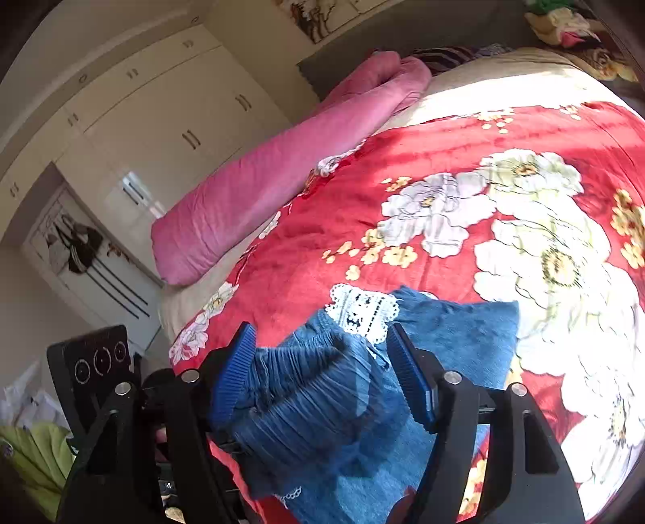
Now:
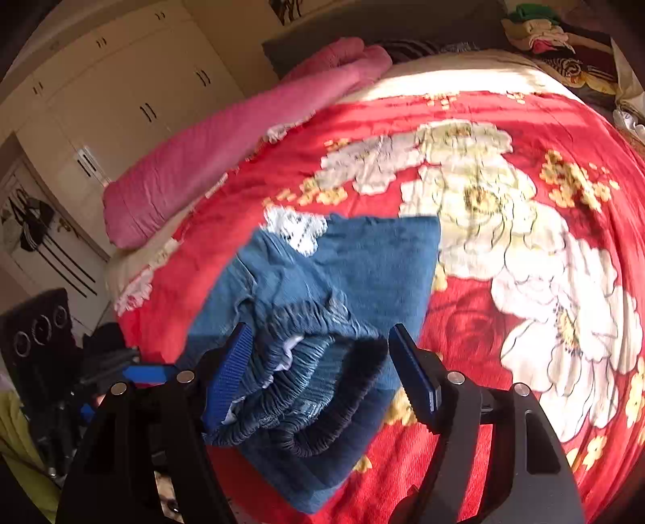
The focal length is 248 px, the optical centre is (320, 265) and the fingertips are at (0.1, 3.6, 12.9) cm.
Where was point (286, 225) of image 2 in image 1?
[355, 309]
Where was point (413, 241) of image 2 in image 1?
[491, 337]
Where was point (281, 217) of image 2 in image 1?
[348, 298]
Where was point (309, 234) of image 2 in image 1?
[379, 320]
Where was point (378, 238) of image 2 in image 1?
[454, 329]
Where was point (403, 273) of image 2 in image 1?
[480, 372]
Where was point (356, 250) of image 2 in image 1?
[431, 342]
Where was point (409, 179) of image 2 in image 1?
[483, 239]
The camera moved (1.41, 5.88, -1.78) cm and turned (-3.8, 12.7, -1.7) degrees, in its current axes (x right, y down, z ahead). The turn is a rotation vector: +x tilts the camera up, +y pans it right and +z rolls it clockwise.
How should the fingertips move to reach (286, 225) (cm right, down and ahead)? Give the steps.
Match in image 1: (355, 309)
Lens distortion: small
With the camera's turn undone = (355, 309) rotated by (3.8, -12.7, 1.7) degrees = (299, 292)
Shift in y = 292 - 225 = 67 px
Pixels from centre = 292 - 265 = 27 px
Depth = (focal length * move down - pixels from centre * move ahead) / shift = (248 * 5.88 - 27 * (-1.78)) / 67 = (1458.24 - (-48.06)) / 67 = 1506.3 / 67 = 22.5 cm
Right of the camera = (x - centre x) * depth / focal length = (286 - 320) * 22.5 / 248 = -3.1 cm
Down from the camera = (y - centre y) * depth / focal length = (225 - 265) * 22.5 / 248 = -3.6 cm
Offset = (right, down, depth) - fingertips = (-3.1, -3.6, 22.5) - (0.1, 3.6, 12.9) = (-3.2, -7.2, 9.6) cm
Is that point where the fingertips would close? no
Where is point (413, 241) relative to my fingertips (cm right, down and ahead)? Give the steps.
Match in image 1: (491, 337)
Lens distortion: too large to triangulate
Depth by eye ~ 16.6 cm
Right of the camera ~ 6.6 cm
Down from the camera ~ -1.7 cm
Offset = (right, down, depth) - fingertips = (6.6, -1.7, 16.6) - (0.1, 3.6, 12.9) = (6.5, -5.3, 3.7) cm
Is that point where the fingertips would close? no
